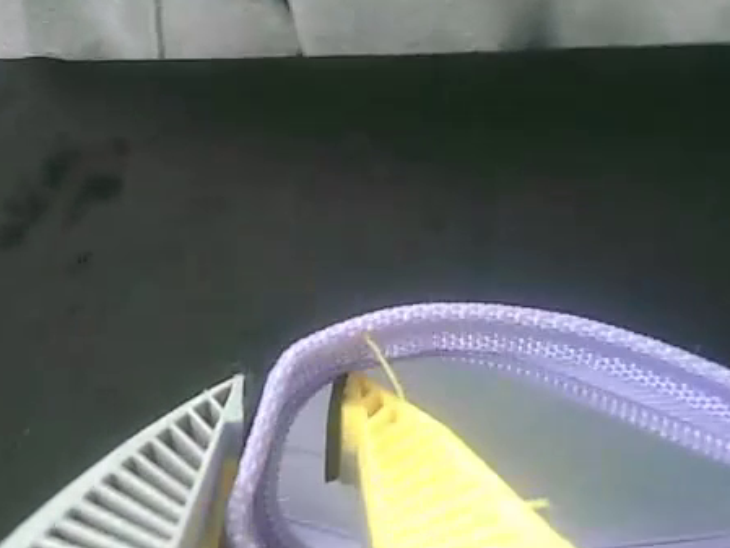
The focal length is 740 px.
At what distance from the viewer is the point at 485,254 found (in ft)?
0.98

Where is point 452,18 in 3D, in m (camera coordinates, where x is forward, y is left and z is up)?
(0.344, -0.041, 0.119)

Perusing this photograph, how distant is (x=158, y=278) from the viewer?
0.32 m

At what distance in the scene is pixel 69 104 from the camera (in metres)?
0.36

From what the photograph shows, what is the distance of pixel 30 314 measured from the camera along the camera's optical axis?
32.2cm

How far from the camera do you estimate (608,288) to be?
288 mm

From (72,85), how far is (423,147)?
182 mm

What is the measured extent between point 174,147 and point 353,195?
91mm

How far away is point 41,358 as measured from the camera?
314mm

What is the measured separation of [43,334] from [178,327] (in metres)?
0.06

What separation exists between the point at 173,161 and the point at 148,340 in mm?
85

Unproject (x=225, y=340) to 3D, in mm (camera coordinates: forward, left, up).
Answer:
(304, 58, -28)

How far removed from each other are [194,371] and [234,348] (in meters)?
0.02

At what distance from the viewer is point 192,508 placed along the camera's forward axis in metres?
0.09

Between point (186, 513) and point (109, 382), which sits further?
point (109, 382)

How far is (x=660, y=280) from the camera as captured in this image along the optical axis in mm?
286

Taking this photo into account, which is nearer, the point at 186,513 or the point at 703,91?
the point at 186,513

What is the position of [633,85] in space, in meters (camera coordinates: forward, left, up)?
(0.314, -0.112, 0.079)

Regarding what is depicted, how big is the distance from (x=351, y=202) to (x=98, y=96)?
14.5 centimetres

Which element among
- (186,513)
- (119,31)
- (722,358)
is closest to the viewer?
(186,513)

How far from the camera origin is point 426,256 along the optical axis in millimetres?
303

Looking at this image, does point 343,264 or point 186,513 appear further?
point 343,264

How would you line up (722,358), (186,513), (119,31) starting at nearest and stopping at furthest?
(186,513), (722,358), (119,31)
